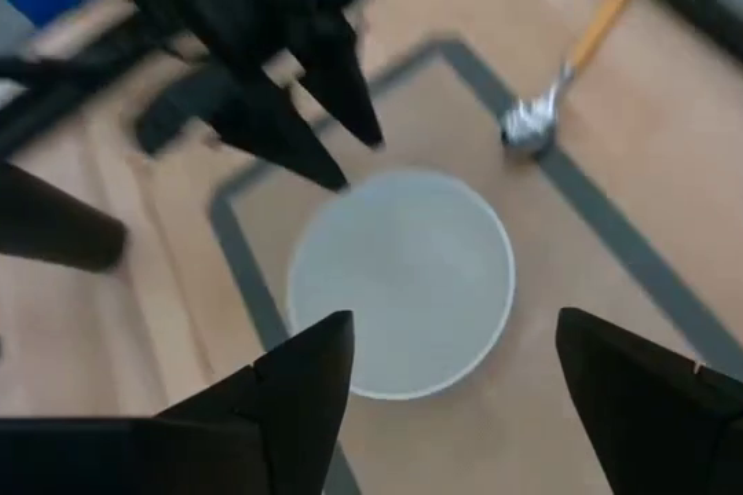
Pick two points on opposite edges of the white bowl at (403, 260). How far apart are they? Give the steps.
True span ≈ 15.6 cm
Edges: (325, 205), (482, 357)
Span in pixels = √((482 − 325)² + (357 − 205)²) = 219 px
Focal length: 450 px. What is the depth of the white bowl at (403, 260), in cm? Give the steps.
Depth = focal length × true span ÷ span in pixels = 450 × 15.6 ÷ 219 = 32.1 cm
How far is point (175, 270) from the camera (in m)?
0.42
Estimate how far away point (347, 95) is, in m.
0.29
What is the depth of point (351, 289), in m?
0.34
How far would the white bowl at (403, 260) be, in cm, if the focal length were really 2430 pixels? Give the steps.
Depth = focal length × true span ÷ span in pixels = 2430 × 15.6 ÷ 219 = 173.1 cm
